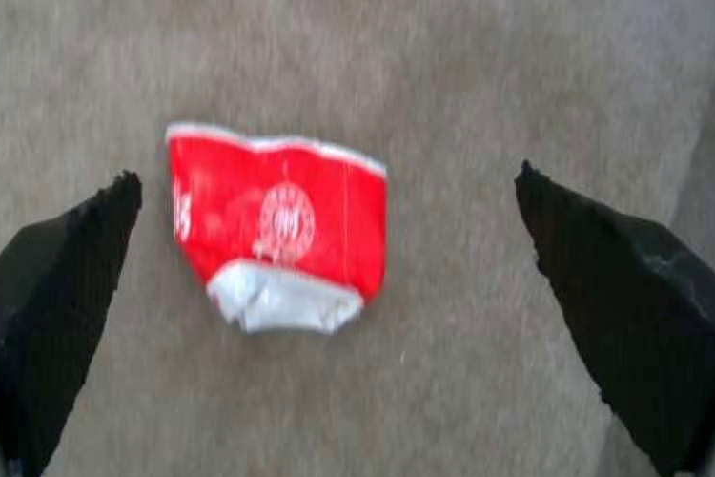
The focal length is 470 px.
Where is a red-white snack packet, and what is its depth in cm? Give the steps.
Pixel: (278, 216)
Opposite edges: (174, 226), (385, 229)
Span in the image = √((385 − 174)² + (229 − 226)²) = 211 px
Actual span ≈ 14.8 cm
Distance from the camera = focal length × actual span ÷ span in the image = 470 × 14.8 ÷ 211 = 33.0 cm
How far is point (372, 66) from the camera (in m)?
0.370
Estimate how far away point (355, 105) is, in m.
0.360
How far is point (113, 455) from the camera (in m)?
0.274
